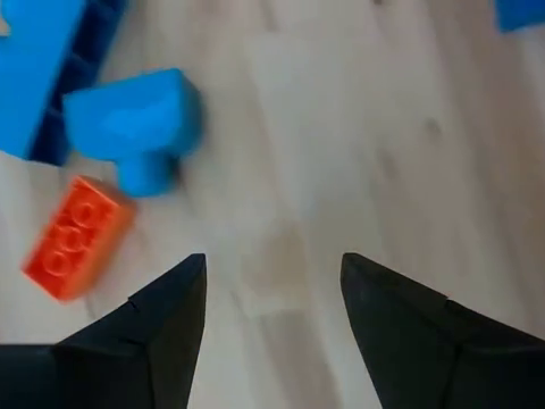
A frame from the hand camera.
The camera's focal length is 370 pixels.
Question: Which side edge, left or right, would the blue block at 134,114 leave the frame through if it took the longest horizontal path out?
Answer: Right

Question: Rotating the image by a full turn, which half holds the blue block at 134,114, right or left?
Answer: Left

